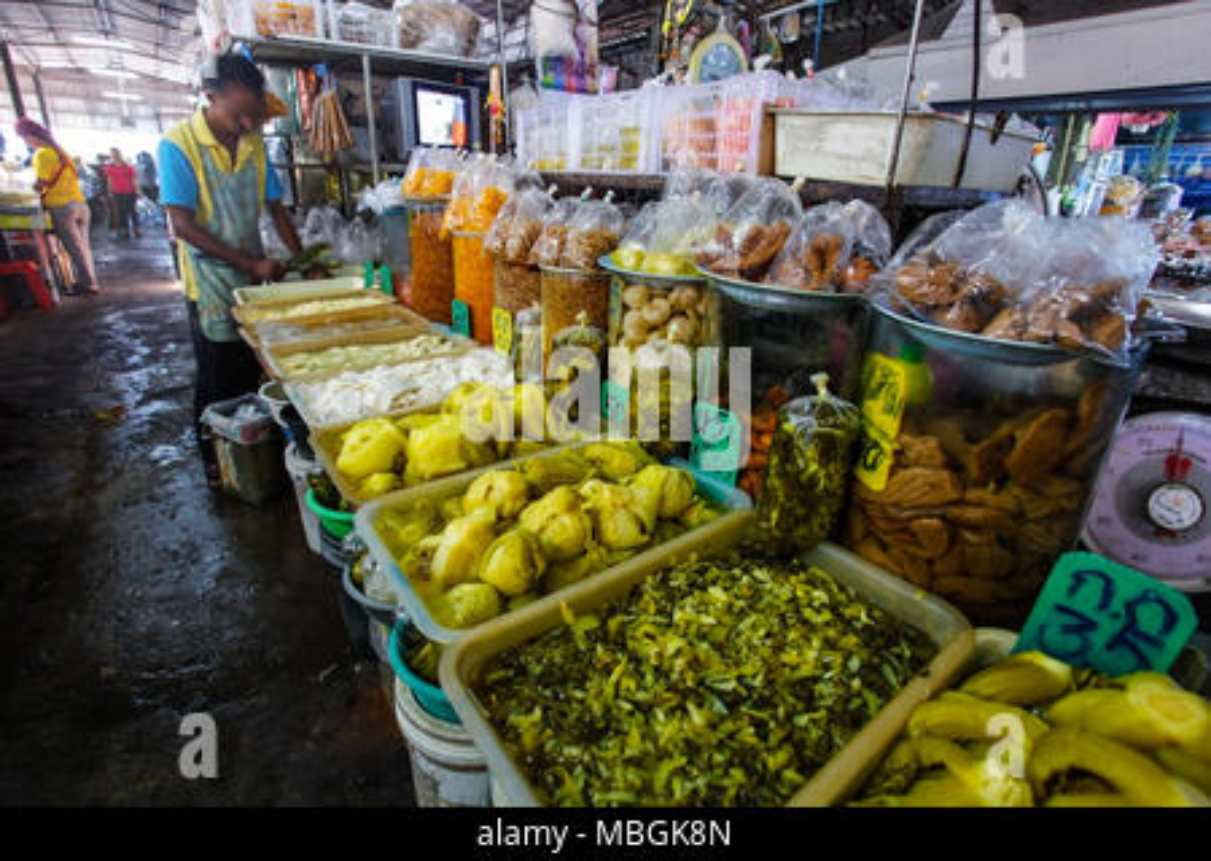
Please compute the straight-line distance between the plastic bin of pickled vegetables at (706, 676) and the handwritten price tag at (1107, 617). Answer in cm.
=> 41.2 cm.
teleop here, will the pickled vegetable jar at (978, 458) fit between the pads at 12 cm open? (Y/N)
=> N.
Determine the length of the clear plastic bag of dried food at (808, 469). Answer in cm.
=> 21.6 cm.
